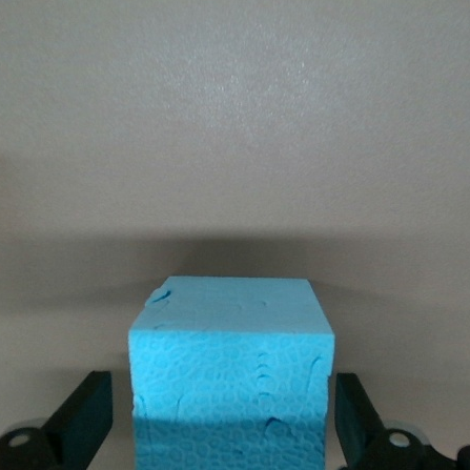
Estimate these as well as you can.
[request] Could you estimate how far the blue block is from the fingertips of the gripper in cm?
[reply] 5.8 centimeters
